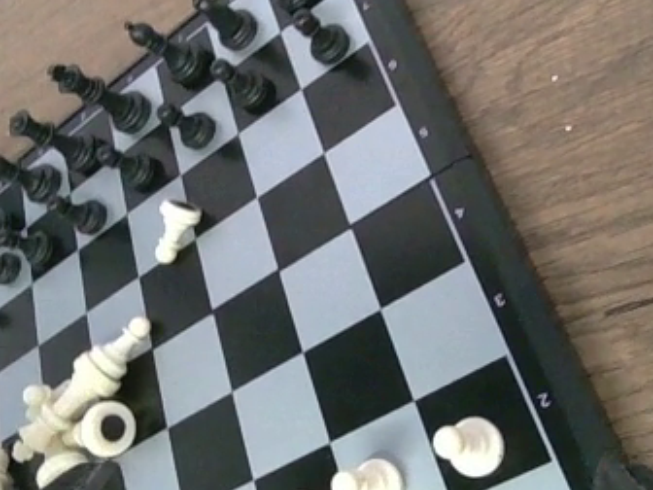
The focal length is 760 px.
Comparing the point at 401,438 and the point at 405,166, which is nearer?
the point at 401,438

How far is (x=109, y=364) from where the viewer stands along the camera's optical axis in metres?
0.286

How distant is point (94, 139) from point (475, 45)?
179 mm

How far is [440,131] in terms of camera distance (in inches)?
9.89

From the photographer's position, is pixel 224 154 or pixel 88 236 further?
pixel 88 236

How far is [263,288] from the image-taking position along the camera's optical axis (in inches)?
10.72

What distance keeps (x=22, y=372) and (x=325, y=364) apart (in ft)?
0.524

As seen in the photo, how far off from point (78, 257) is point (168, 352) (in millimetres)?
76

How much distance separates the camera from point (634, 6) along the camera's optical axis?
0.793 feet

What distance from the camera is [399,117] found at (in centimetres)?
26.1

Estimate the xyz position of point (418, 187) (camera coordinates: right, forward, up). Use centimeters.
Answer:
(3.0, 24.8, 1.9)

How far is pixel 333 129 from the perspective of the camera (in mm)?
276

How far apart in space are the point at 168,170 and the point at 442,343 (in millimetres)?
149

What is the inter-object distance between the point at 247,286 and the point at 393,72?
0.093m

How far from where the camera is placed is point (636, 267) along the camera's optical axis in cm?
21.9

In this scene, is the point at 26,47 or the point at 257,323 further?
the point at 26,47

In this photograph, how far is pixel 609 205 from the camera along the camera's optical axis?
229mm

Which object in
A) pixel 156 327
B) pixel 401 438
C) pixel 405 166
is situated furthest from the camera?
pixel 156 327

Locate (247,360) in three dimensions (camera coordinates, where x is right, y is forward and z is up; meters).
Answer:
(-0.027, 0.267, -0.040)

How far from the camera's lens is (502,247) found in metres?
0.227

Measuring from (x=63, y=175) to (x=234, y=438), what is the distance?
16.9 centimetres

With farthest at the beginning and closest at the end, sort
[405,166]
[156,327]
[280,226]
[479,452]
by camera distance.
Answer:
[156,327] → [280,226] → [405,166] → [479,452]

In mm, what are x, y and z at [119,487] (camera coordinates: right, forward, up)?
(-27, 98, -31)
